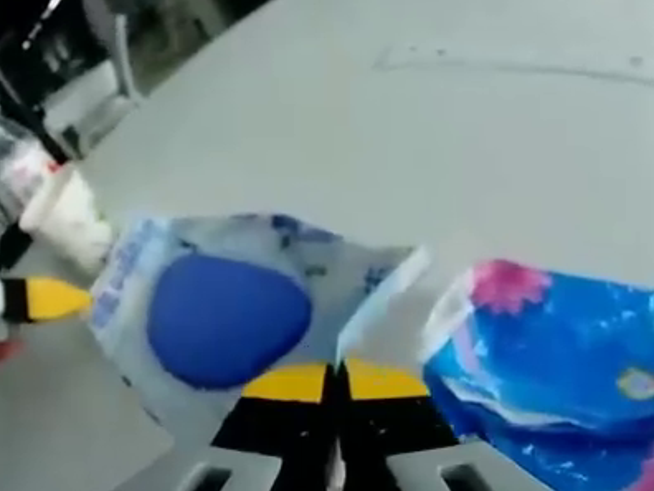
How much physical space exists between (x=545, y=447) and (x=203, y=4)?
4010 millimetres

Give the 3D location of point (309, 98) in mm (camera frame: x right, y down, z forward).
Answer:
(-16, -135, 302)

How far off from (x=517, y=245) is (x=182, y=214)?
0.232 metres

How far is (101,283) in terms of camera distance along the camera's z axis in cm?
20.7

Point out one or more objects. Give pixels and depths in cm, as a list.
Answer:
- thin white strip (530, 65): 23.0 cm
- blue tissue pack (588, 379): 9.8 cm
- white table (473, 164): 19.0 cm
- bag (228, 313): 17.4 cm
- bottle (23, 177): 20.6 cm

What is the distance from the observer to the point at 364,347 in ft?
0.501

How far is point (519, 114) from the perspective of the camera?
201 millimetres

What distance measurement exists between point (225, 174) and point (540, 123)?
0.784ft

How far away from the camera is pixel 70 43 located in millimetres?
2729

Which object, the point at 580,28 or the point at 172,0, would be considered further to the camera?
the point at 172,0

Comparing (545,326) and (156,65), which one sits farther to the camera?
(156,65)

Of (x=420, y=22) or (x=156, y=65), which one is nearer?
(x=420, y=22)

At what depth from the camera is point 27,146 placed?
0.207 m

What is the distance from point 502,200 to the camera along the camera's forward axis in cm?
16.9

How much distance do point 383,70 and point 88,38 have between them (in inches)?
173.67

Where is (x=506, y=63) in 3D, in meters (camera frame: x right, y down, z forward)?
(0.154, -0.150, 0.240)

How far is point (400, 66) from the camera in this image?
0.288 m

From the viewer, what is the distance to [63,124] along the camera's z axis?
142.3 centimetres
